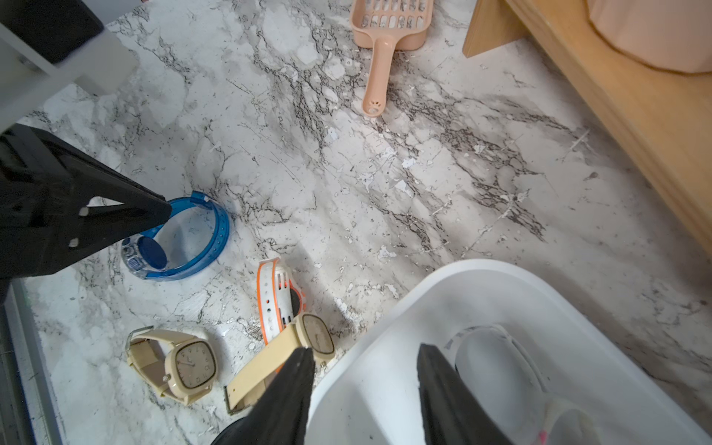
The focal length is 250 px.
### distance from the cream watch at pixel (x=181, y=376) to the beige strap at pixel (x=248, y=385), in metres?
approximately 0.049m

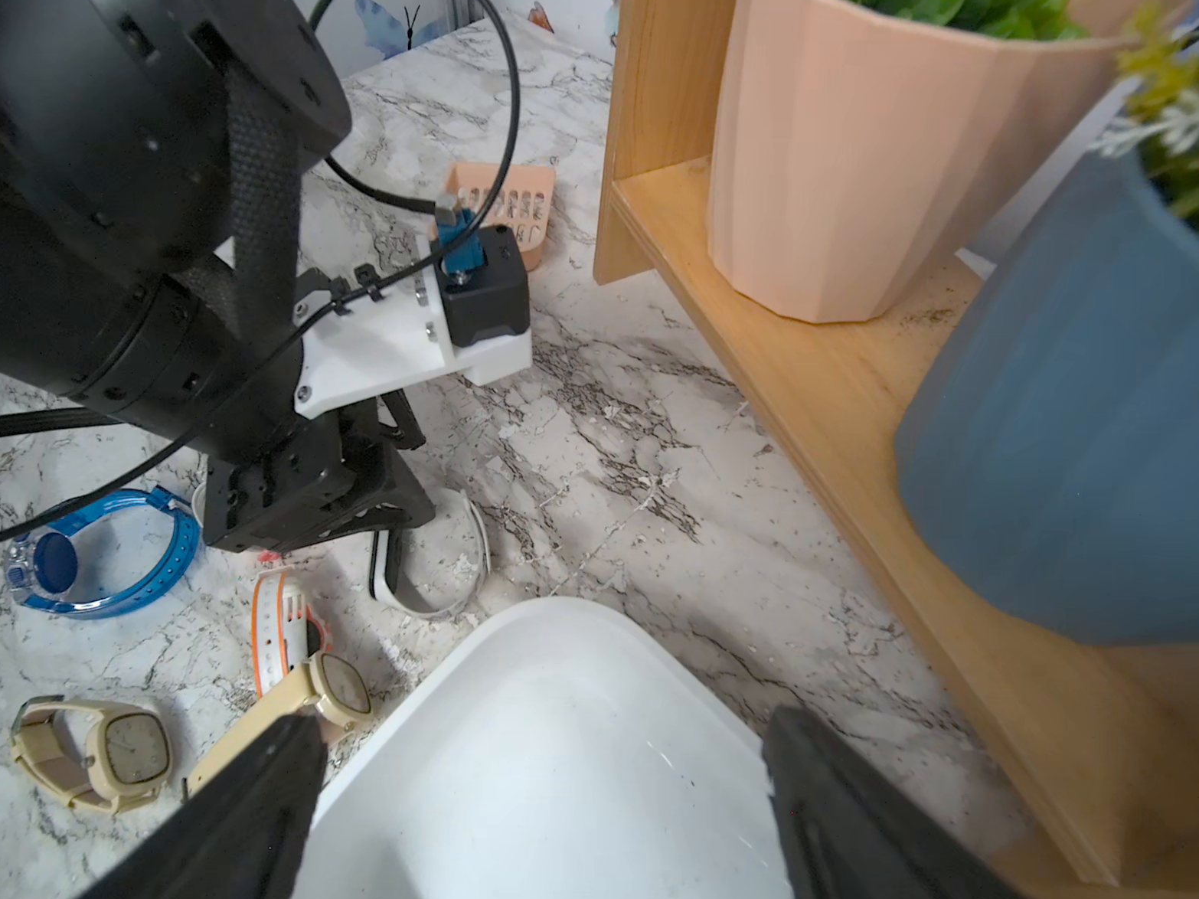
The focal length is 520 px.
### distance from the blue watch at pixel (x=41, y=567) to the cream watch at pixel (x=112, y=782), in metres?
approximately 0.113m

